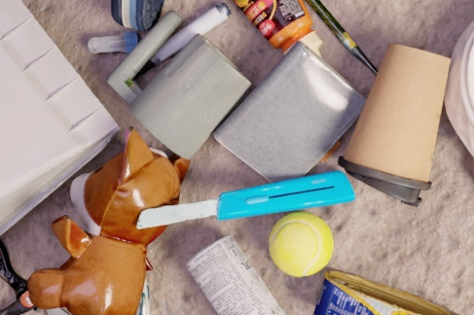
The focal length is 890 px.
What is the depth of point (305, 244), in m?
0.863
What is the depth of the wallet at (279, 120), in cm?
89.8
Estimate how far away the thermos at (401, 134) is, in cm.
85.3
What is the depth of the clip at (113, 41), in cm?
96.0
